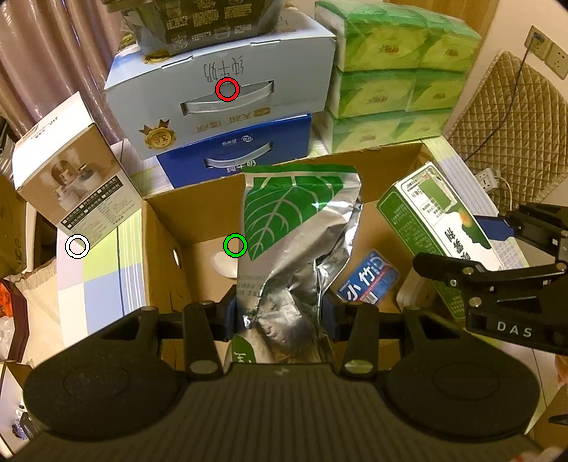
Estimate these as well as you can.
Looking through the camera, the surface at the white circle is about 13.6 in away.
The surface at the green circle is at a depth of 14.0 in.
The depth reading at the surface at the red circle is 10.6 in.
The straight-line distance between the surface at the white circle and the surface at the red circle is 13.6 in.
